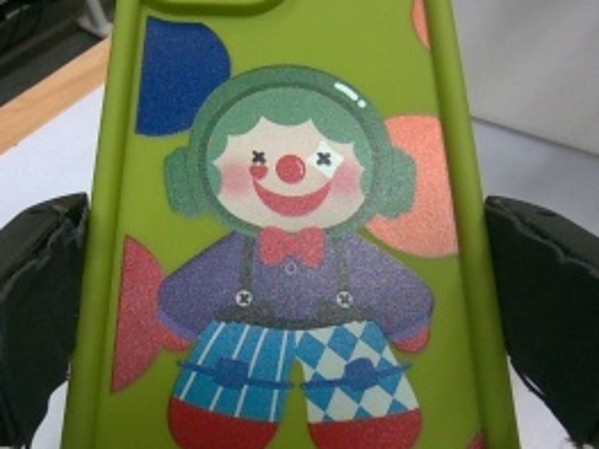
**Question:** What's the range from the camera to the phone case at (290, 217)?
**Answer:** About 8.7 centimetres

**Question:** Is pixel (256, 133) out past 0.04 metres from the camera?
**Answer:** Yes

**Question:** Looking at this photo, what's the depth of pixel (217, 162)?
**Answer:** About 8.9 centimetres

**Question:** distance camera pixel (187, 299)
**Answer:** About 8.1 centimetres

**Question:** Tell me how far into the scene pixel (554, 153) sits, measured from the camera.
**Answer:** About 28.8 centimetres

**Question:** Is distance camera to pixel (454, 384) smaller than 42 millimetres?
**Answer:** No

